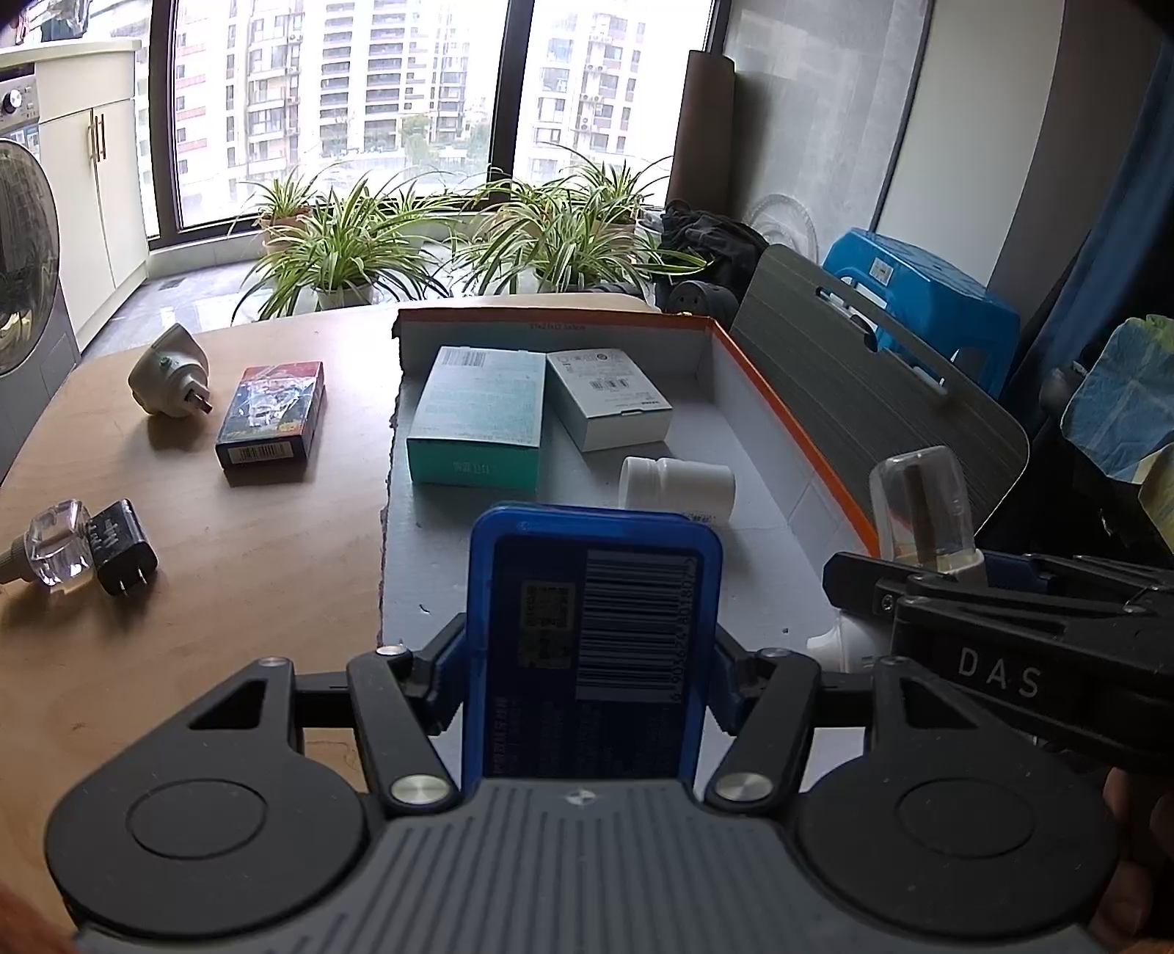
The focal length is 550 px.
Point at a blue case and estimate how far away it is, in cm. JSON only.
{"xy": [593, 610], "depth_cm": 11.6}
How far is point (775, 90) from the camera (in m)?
1.272
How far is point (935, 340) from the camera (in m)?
0.640
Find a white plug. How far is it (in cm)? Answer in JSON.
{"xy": [169, 379], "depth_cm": 28.0}
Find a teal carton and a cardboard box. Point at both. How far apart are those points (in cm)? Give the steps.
Teal carton: pixel (475, 432), depth ~ 27.7 cm
Cardboard box: pixel (605, 402), depth ~ 32.1 cm
Difference in the image plane ~ 7.2 cm
Depth difference = 32.1 - 27.7 = 4.4 cm
Distance = sqrt(difference in the image plane**2 + depth difference**2) = sqrt(7.2**2 + 4.4**2) = 8.4 cm
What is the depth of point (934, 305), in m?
0.617
